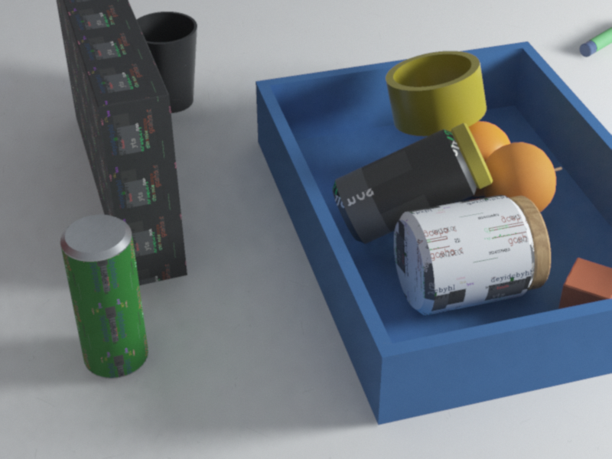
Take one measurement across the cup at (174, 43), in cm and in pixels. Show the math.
Actual span: about 9.4 cm
Opposite edges: (163, 11), (193, 93)
Apparent span = sqrt((193 - 163)^2 + (93 - 11)^2) = 87 px
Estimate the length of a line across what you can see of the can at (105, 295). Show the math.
Actual span: about 5.2 cm
Opposite edges: (72, 303), (139, 289)
Apparent span = sqrt((139 - 72)^2 + (303 - 289)^2) = 68 px
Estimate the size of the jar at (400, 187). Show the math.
Actual span: about 13.1 cm
Opposite edges: (341, 215), (480, 152)
Apparent span = sqrt((480 - 341)^2 + (215 - 152)^2) = 153 px
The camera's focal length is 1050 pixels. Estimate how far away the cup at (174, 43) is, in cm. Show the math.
Depth = focal length * actual span / apparent span = 1050 * 9.4 / 87 = 113.4 cm
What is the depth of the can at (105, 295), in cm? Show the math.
Depth = focal length * actual span / apparent span = 1050 * 5.2 / 68 = 80.3 cm
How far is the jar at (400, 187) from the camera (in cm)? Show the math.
Depth = focal length * actual span / apparent span = 1050 * 13.1 / 153 = 89.9 cm
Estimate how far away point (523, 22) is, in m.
1.310
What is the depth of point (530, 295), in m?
0.919
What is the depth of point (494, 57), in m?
1.109
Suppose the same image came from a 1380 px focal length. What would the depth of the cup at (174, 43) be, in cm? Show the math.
Depth = focal length * actual span / apparent span = 1380 * 9.4 / 87 = 149.1 cm
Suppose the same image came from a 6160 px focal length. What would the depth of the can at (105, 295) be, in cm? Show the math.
Depth = focal length * actual span / apparent span = 6160 * 5.2 / 68 = 471.1 cm
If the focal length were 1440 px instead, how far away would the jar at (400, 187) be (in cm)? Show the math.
Depth = focal length * actual span / apparent span = 1440 * 13.1 / 153 = 123.3 cm
